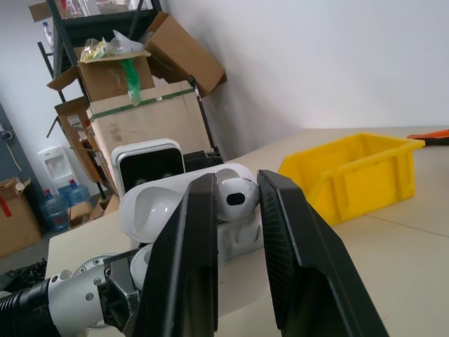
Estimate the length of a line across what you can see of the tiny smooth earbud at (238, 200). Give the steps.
Physical span ~ 1.3 cm
Edges: (238, 177), (238, 217)
Span in the image = 217 - 177 = 40 px
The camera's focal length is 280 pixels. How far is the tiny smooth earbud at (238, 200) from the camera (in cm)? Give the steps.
Distance from the camera = focal length * physical span / span in the image = 280 * 1.3 / 40 = 9.1 cm
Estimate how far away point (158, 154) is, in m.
0.198
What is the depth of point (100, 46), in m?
0.926
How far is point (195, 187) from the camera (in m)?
0.079
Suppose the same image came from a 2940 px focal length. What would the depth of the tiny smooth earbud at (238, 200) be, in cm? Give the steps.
Distance from the camera = focal length * physical span / span in the image = 2940 * 1.3 / 40 = 95.5 cm
